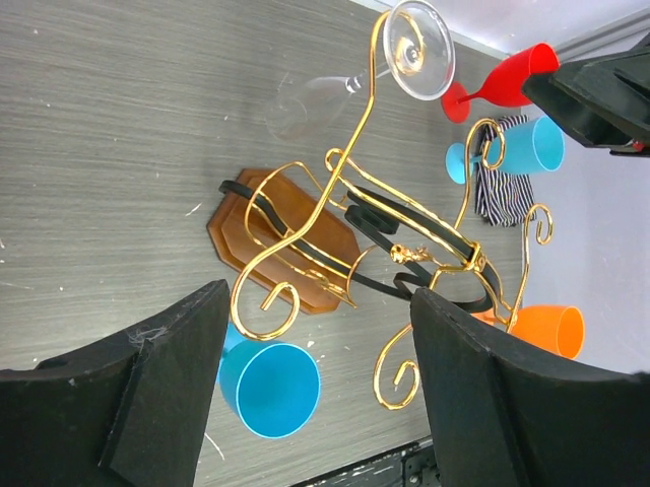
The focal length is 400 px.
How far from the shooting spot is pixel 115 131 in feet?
1.415

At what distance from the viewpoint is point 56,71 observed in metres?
0.403

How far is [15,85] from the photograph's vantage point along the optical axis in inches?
15.19

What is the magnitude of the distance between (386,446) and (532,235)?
0.539 metres

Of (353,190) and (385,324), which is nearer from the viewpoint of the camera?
(353,190)

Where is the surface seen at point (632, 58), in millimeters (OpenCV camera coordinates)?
(200, -122, 257)

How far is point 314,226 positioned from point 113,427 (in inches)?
18.96

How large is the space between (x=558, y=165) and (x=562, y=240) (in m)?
0.282

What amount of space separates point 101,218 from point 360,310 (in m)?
0.368

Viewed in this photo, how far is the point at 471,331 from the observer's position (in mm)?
97

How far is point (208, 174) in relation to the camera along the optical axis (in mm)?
485

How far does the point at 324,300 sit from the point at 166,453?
18.43 inches

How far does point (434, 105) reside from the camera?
692mm

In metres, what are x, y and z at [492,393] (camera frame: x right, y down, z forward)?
(0.033, 0.030, 0.079)

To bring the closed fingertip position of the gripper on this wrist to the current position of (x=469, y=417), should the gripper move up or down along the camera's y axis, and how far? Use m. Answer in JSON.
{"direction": "down", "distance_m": 0.023}

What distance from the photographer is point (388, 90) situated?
638 mm

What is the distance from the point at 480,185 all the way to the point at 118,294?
2.068ft

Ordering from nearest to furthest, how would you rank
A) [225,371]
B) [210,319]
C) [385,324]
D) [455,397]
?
1. [455,397]
2. [210,319]
3. [225,371]
4. [385,324]

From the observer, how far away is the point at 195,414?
0.365 feet

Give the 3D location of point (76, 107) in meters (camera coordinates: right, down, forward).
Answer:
(-0.261, -0.145, 0.413)

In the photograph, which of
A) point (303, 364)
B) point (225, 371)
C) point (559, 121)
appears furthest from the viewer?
point (303, 364)

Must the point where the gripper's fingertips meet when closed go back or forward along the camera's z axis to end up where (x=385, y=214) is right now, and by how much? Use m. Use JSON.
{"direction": "forward", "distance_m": 0.134}

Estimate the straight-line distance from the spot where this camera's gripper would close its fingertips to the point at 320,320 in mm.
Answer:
428

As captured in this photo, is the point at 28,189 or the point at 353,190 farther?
the point at 28,189

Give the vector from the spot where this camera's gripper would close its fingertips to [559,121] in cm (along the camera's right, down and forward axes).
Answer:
(19.0, -11.7, 16.7)

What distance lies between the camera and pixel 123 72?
1.430ft

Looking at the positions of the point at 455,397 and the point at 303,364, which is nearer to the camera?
the point at 455,397
